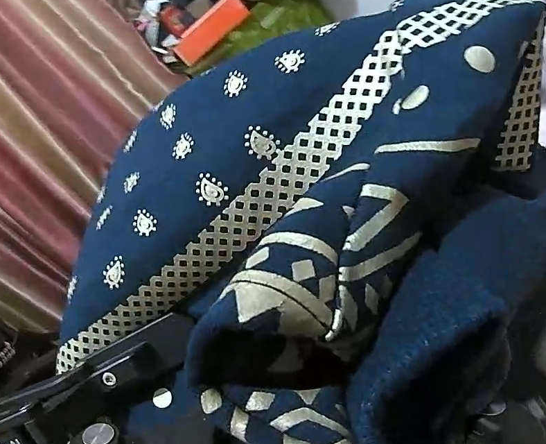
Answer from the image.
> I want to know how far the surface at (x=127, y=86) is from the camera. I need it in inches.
63.3 inches.
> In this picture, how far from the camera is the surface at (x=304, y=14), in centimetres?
145.7 centimetres.
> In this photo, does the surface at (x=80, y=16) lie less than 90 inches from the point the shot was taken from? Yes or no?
Yes.
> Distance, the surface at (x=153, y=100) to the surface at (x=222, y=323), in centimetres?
172.3 centimetres.
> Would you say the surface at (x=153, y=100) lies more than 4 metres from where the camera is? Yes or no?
No.
